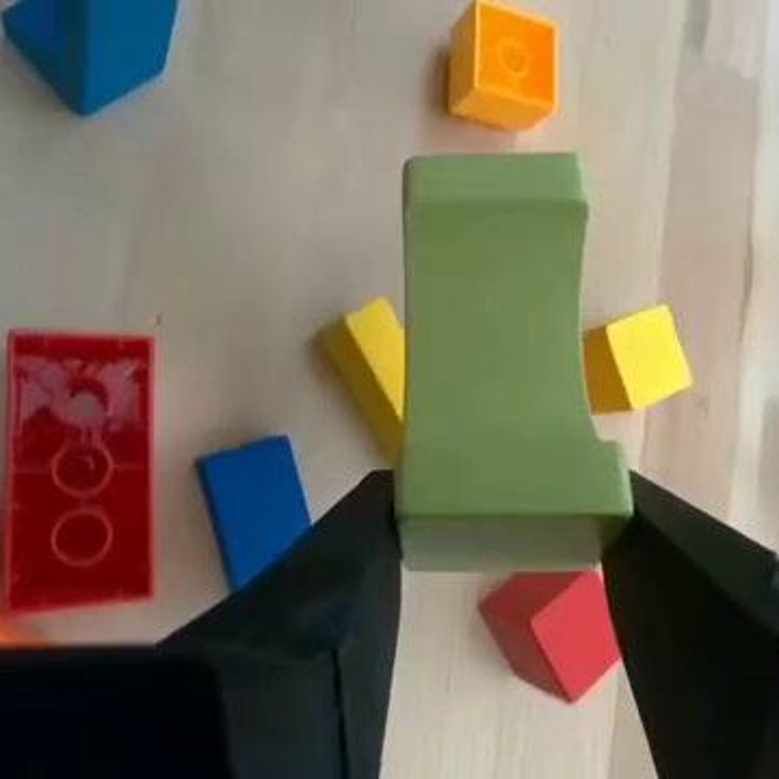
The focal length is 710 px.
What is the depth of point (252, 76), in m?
0.22
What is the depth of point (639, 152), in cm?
28.3
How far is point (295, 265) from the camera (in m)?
0.22
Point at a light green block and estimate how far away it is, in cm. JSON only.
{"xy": [513, 496], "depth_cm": 8.6}
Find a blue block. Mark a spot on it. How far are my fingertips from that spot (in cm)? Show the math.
Where the fingertips would meet: pixel (494, 508), depth ≈ 10.9 cm
Blue block: pixel (249, 479), depth ≈ 18.9 cm
Ahead = object depth - fingertip depth = 18.9 - 10.9 = 8.0 cm
Right of the fingertips ≈ -5.8 cm
Down from the fingertips ≈ 0.6 cm
Distance = √(ahead² + right² + down²) = √(8.0² + (-5.8)² + 0.6²) = 9.9 cm
